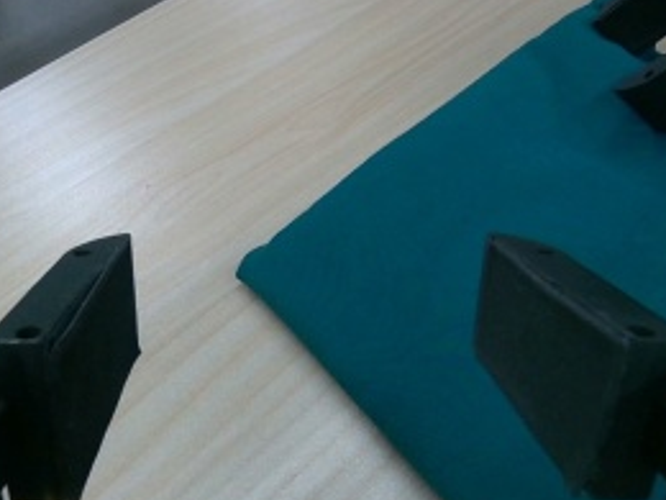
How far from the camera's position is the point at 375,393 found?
0.17 meters

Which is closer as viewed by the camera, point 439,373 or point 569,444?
point 569,444

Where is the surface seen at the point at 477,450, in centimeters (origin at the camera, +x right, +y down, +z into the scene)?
(3.8, 5.3, 15.5)

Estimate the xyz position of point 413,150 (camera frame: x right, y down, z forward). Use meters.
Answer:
(0.030, -0.038, 0.213)

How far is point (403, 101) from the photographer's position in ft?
0.86

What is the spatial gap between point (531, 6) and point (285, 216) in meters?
0.18

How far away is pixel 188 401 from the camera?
0.606 ft

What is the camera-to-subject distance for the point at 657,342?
7.1 centimetres

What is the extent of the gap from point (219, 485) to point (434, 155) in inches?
5.36

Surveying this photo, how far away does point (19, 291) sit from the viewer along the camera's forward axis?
8.68 inches

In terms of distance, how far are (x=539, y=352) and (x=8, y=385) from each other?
0.07 meters

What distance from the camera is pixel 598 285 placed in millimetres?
84

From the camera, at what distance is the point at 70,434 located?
7.0 cm

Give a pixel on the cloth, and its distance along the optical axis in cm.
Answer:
(541, 180), 20.1 cm

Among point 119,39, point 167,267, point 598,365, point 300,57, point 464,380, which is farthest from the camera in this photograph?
point 119,39

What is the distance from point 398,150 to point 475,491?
0.392 feet

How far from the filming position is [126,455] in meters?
0.18

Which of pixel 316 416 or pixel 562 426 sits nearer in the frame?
pixel 562 426
